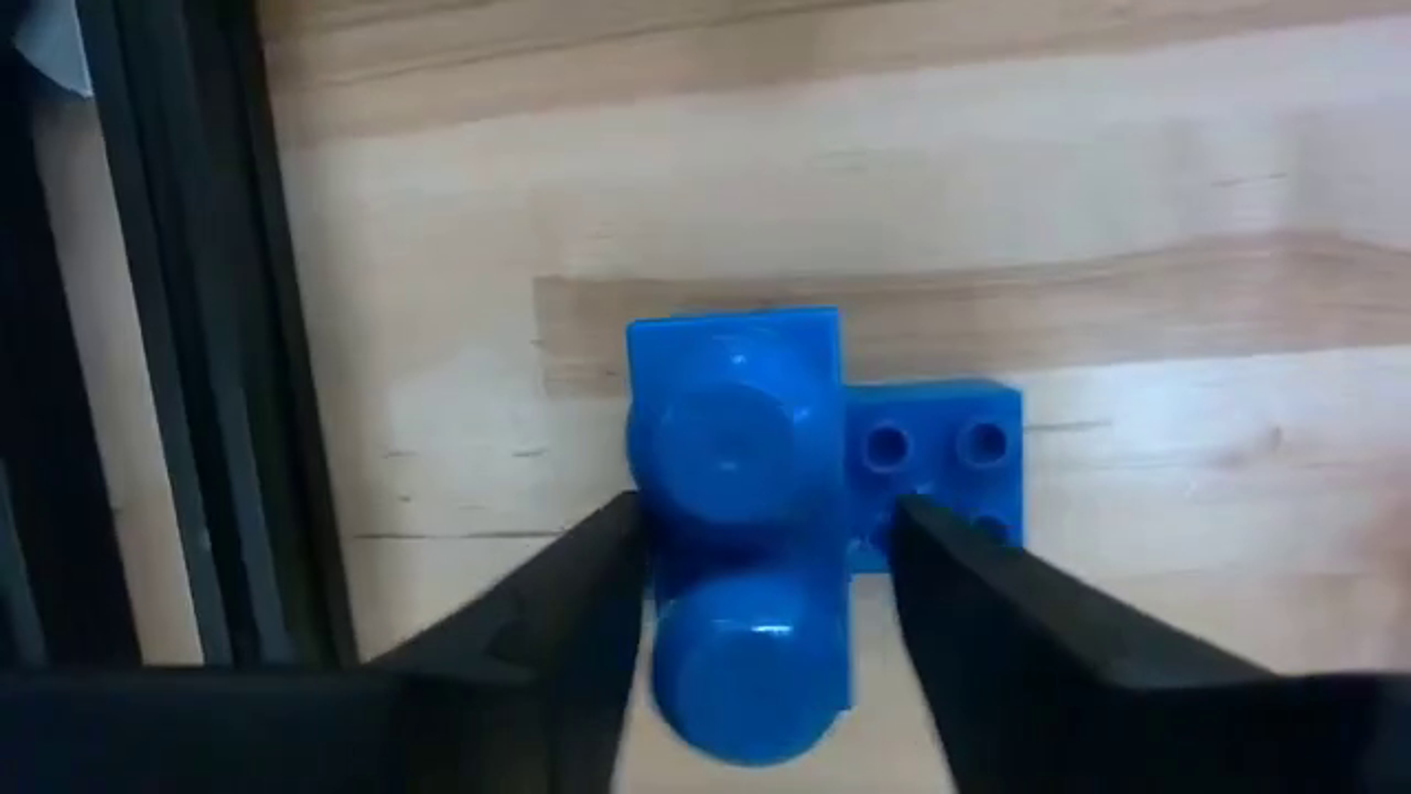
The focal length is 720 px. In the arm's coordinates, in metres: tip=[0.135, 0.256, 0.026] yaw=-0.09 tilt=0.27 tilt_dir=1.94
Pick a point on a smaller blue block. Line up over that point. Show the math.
Smaller blue block: pixel (938, 453)
Spot straight below the gripper: (775, 528)
Offset right in the image ≈ 0.026 m
Offset up in the image ≈ 0.008 m
Image right, in the arm's axes = (cos(yaw), sin(yaw)) = (cos(-0.09), sin(-0.09)) = (0.996, -0.090)
Image up, in the arm's axes = (-sin(yaw), cos(yaw)) = (0.090, 0.996)
Move = offset right × image right + offset up × image up = 0.026 × (0.996, -0.090) + 0.008 × (0.090, 0.996) = (0.027, 0.006) m
New position = tip + move = (0.135, 0.256) + (0.027, 0.006) = (0.162, 0.262) m
Distance to move = √(0.027² + 0.006²) = 0.028 m
Lined up before the move (within 0.02 m)? 0.028 ≥ 0.02, so no
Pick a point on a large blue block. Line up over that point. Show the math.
Large blue block: pixel (739, 519)
Spot straight below the gripper: (775, 528)
Offset right in the image ≈ -0.005 m
Offset up in the image ≈ 0.006 m
Image right, in the arm's axes = (cos(yaw), sin(yaw)) = (cos(-0.09), sin(-0.09)) = (0.996, -0.090)
Image up, in the arm's axes = (-sin(yaw), cos(yaw)) = (0.090, 0.996)
Move = offset right × image right + offset up × image up = -0.005 × (0.996, -0.090) + 0.006 × (0.090, 0.996) = (-0.004, 0.006) m
New position = tip + move = (0.135, 0.256) + (-0.004, 0.006) = (0.131, 0.262) m
Distance to move = √((-0.004)² + 0.006²) = 0.007 m
Lined up before the move (within 0.02 m)? 0.007 < 0.02, so yes
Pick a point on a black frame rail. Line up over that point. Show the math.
Black frame rail: pixel (199, 331)
Spot straight below the gripper: (775, 528)
Offset right in the image ≈ -0.108 m
Offset up in the image ≈ 0.029 m
Image right, in the arm's axes = (cos(yaw), sin(yaw)) = (cos(-0.09), sin(-0.09)) = (0.996, -0.090)
Image up, in the arm's axes = (-sin(yaw), cos(yaw)) = (0.090, 0.996)
Move = offset right × image right + offset up × image up = -0.108 × (0.996, -0.090) + 0.029 × (0.090, 0.996) = (-0.105, 0.039) m
New position = tip + move = (0.135, 0.256) + (-0.105, 0.039) = (0.030, 0.295) m
Distance to move = √((-0.105)² + 0.039²) = 0.112 m
Lined up before the move (within 0.02 m)? 0.112 ≥ 0.02, so no
